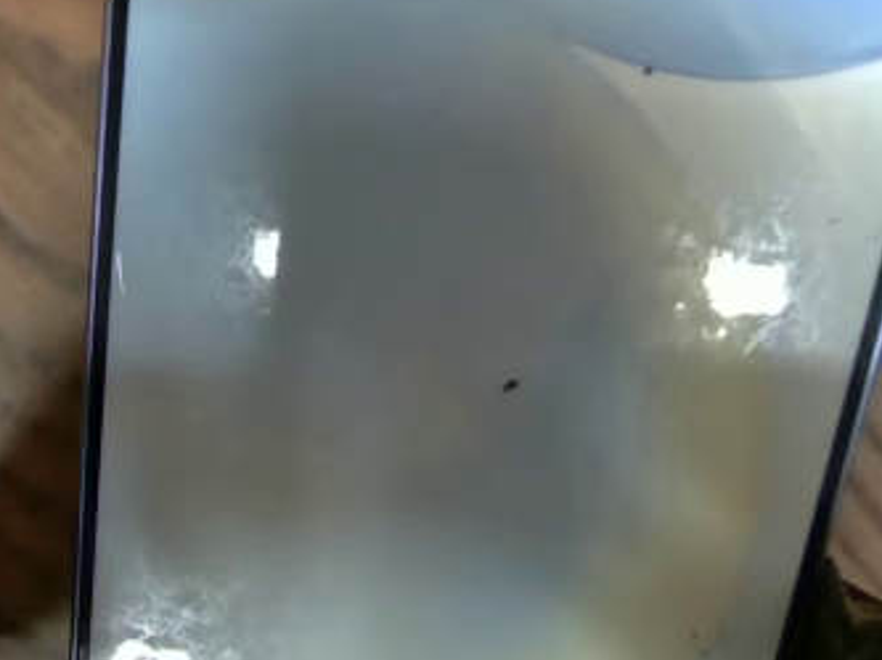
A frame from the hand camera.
Along the hand's own axes, what displacement gets it to the phone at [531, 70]?
1.5 cm right; 5.7 cm up; 1.1 cm forward
